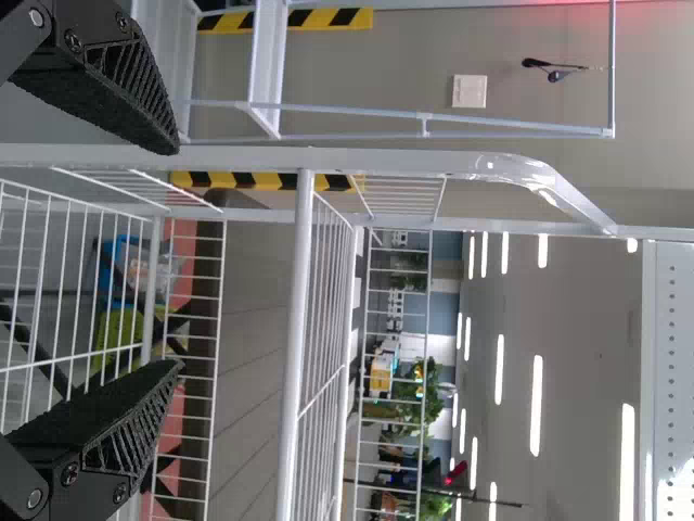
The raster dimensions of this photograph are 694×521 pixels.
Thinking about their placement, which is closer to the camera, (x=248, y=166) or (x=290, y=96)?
(x=248, y=166)

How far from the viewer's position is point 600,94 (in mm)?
1474

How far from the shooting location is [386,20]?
1644 mm

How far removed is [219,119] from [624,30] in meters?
1.525

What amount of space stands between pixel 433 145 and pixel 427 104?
15.9 centimetres

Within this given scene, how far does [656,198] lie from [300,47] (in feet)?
4.773

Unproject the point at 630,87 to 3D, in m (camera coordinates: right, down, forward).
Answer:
(0.983, -0.585, 1.458)

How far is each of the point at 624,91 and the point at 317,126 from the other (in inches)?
43.03

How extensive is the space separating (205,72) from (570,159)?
57.57 inches

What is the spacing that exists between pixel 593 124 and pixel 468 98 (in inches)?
17.17

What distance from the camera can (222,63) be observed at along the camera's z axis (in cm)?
175.3

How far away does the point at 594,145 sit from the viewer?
1460 mm

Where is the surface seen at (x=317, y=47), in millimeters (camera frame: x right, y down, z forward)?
(-115, -831, 1684)

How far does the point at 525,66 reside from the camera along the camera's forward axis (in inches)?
60.18

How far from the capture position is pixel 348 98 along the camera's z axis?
1640 millimetres

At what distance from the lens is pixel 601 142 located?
145.7cm

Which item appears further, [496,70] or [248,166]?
[496,70]

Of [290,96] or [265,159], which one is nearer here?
[265,159]

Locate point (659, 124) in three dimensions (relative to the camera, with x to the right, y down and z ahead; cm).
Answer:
(106.3, -44.8, 142.9)

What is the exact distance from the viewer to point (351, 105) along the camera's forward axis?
163.4 cm

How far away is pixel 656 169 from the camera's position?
1417mm
